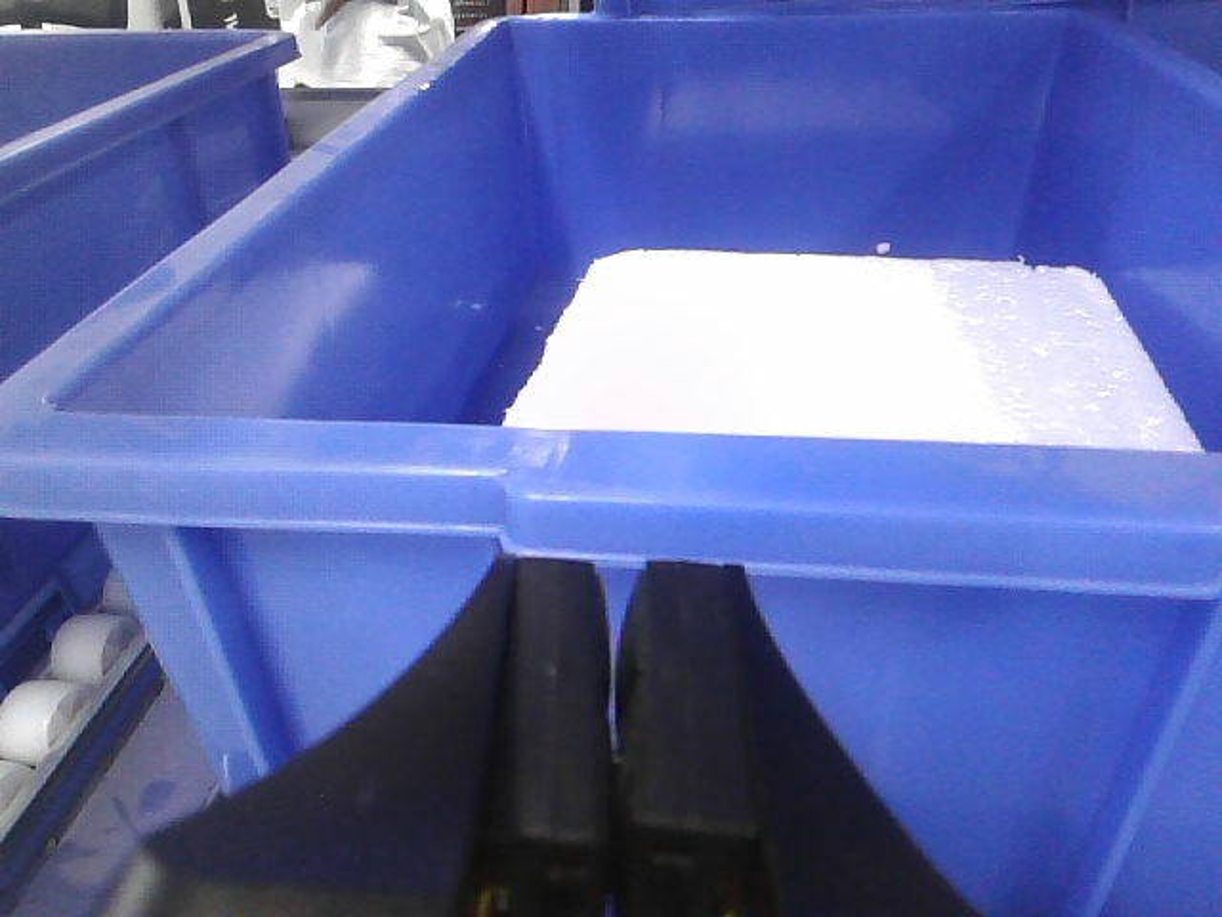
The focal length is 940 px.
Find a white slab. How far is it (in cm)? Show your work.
Pixel: (862, 344)
Edge pixels: (548, 336), (1151, 358)
Apparent span = sqrt((1151 - 548)^2 + (358 - 336)^2) = 603 px
Physical span ≈ 27.2 cm
Distance from the camera = focal length * physical span / apparent span = 940 * 27.2 / 603 = 42.4 cm
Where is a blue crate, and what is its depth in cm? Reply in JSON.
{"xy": [571, 478], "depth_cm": 15.4}
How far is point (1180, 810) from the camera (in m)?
0.218
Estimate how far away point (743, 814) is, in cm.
7.2
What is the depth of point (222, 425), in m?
0.180
